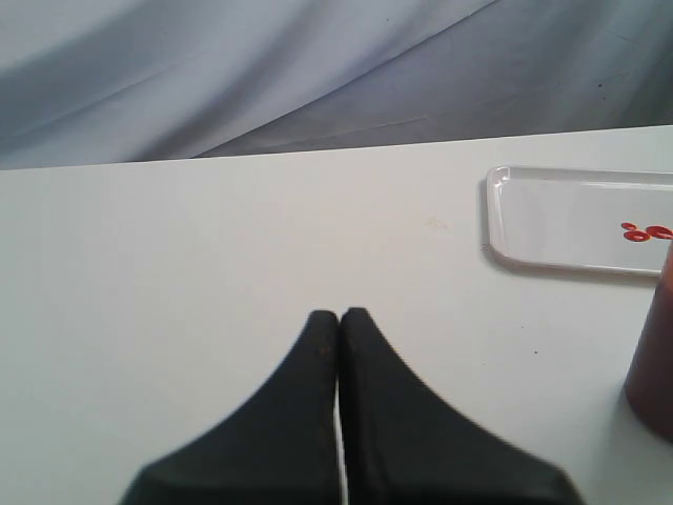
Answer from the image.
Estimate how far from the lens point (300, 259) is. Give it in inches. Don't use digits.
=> nineteen inches
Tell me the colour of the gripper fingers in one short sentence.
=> The gripper fingers are black.
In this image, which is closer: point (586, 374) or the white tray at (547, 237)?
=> point (586, 374)
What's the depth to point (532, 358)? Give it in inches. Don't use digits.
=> fourteen inches
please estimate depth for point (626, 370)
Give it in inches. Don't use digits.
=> fourteen inches
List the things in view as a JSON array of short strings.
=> ["table", "tray", "small red objects", "dark reddish-brown rounded object", "grey fabric backdrop", "gripper fingers"]
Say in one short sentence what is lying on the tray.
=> Small red objects are lying on the tray.
